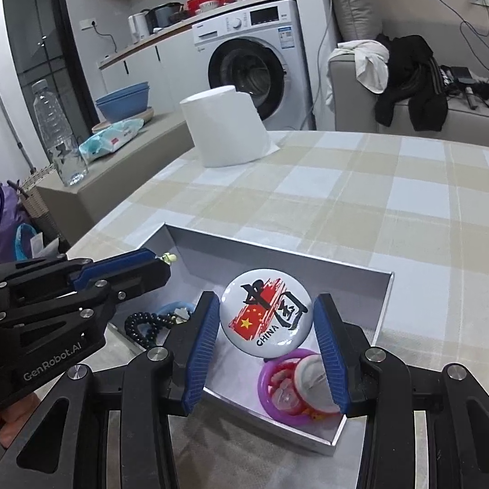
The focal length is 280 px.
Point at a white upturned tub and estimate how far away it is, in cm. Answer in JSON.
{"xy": [223, 125], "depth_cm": 41.2}
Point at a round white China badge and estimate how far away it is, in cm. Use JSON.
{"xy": [266, 310], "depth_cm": 11.9}
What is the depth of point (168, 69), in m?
1.532
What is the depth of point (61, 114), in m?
0.388
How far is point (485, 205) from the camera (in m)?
0.258
